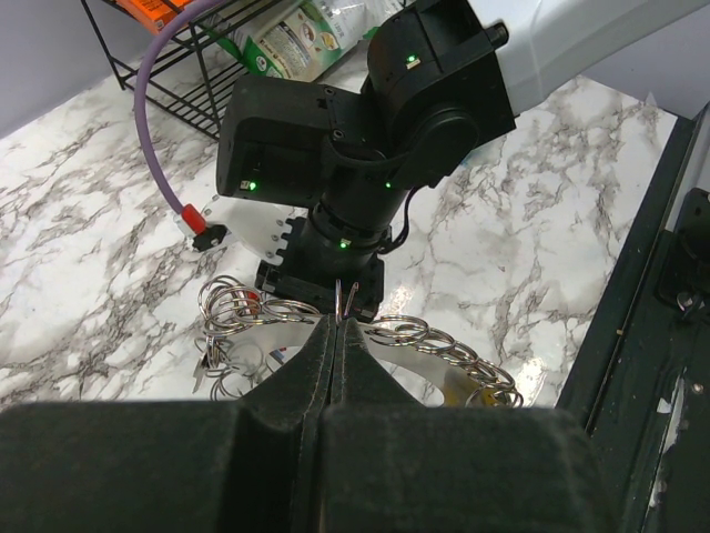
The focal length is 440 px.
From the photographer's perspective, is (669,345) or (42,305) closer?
(42,305)

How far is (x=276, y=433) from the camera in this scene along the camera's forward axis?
0.138ft

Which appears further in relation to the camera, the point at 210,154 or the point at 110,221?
the point at 210,154

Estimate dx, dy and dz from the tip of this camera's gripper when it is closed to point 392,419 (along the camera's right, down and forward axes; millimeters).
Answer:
(9, -8, -117)

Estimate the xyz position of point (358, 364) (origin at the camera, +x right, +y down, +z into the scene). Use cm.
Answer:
(0.0, 2.1, 9.9)

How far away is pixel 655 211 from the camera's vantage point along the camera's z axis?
55.3cm

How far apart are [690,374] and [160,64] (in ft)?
2.503

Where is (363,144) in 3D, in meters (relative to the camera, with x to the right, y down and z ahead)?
(0.003, -0.071, 0.242)

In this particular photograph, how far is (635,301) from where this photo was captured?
1.584 ft

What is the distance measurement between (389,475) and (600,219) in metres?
0.595

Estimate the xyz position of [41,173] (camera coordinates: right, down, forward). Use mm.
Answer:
(-377, -117, 512)

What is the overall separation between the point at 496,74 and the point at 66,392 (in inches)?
16.89

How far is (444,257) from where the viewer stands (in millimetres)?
493

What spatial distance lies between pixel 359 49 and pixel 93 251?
1.588 feet

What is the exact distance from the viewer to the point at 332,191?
279 mm

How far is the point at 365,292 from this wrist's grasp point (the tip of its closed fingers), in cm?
19.7

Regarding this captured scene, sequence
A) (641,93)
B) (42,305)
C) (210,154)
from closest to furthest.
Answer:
1. (42,305)
2. (210,154)
3. (641,93)

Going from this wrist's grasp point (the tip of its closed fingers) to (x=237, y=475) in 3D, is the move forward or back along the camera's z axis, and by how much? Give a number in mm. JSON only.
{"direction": "back", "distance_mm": 111}

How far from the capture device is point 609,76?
709mm

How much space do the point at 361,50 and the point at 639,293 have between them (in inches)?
20.55

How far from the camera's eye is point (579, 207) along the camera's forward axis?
1.790 feet

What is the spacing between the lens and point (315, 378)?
3.57 inches

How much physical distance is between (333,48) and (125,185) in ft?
1.044

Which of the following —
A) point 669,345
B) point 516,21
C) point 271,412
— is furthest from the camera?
point 669,345

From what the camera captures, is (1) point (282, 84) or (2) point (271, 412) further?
(1) point (282, 84)

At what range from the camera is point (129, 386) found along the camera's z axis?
0.396 metres

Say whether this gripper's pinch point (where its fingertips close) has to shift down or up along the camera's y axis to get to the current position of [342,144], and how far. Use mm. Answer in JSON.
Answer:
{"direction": "up", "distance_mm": 88}
